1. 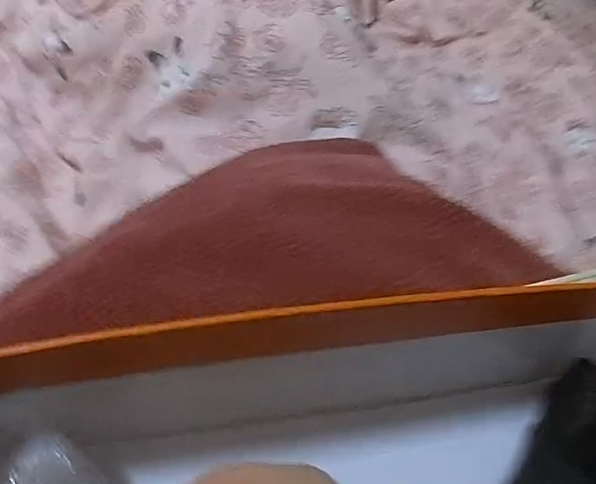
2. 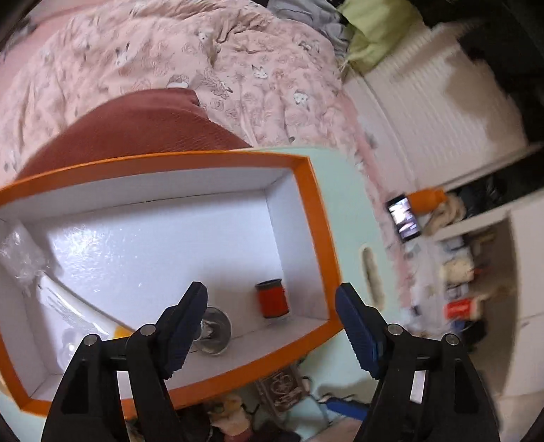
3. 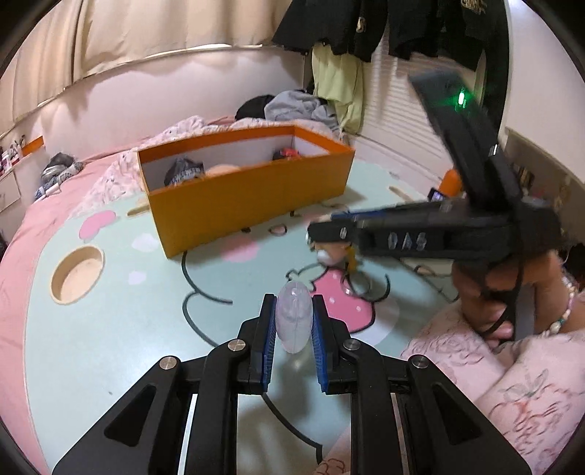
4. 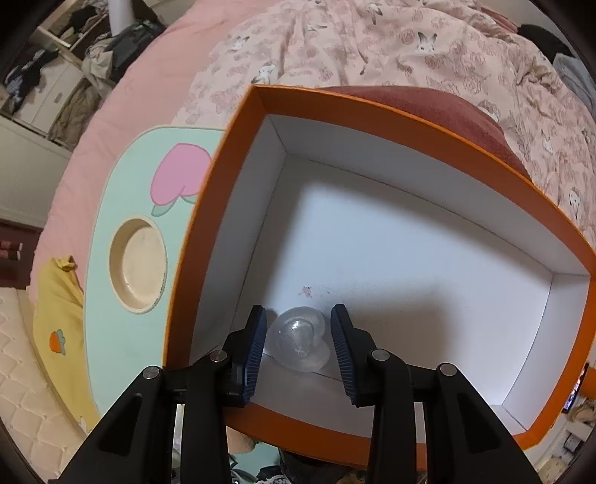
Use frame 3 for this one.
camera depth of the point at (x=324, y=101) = 1.082m
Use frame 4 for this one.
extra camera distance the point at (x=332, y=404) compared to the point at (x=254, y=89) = 0.047m
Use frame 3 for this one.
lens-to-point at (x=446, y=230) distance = 0.079m
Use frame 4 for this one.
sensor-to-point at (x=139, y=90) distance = 0.434m
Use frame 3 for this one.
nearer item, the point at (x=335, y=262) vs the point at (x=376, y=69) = the point at (x=335, y=262)
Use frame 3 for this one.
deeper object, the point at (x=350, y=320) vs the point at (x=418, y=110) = the point at (x=418, y=110)
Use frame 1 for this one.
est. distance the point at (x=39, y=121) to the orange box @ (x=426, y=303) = 0.518m
